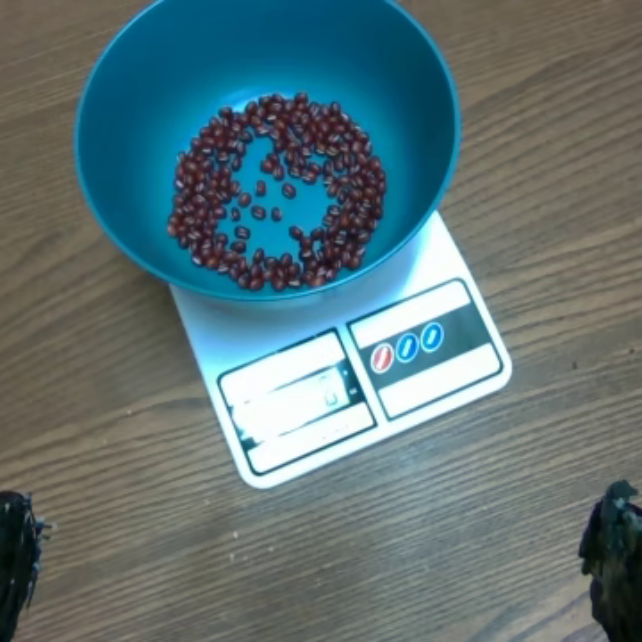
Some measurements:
In the wrist camera view, aligning the jaws with the blue bowl at <204, 54> takes a move of 59 mm to the left and 66 mm up.
The gripper's remaining advance to be level with the blue bowl at <204, 54> is 257 mm.
For the fingers to line up with the white scale at <336, 368>, the hand should shift 9 mm to the right.
